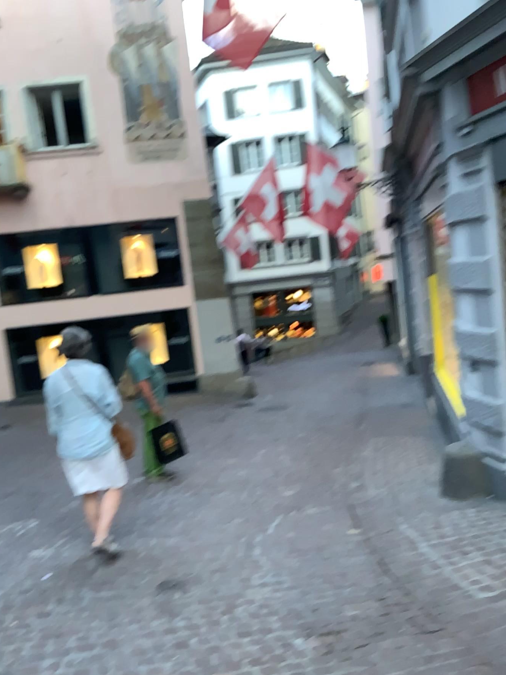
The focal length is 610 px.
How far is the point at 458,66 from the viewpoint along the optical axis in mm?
4083

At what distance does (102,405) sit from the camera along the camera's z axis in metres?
4.33

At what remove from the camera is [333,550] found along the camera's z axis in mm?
3851

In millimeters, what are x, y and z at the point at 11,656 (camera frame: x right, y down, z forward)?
(-1219, 1608, 3071)

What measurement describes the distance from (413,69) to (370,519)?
3.29m

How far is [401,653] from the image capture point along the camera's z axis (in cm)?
263

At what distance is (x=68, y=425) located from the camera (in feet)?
13.8

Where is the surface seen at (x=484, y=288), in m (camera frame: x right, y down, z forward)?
(1.75, -0.37, 4.60)

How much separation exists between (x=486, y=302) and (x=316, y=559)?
89.8 inches

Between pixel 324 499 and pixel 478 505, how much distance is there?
43.4 inches

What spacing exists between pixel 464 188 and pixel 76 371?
10.3 feet

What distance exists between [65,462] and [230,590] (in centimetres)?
156

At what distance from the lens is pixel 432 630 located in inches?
112

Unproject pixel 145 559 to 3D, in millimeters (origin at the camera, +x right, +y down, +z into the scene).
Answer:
(-730, 1503, 4122)

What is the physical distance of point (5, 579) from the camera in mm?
4234

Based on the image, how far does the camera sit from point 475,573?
3.43 meters

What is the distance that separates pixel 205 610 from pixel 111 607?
1.93 feet

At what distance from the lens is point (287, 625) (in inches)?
120
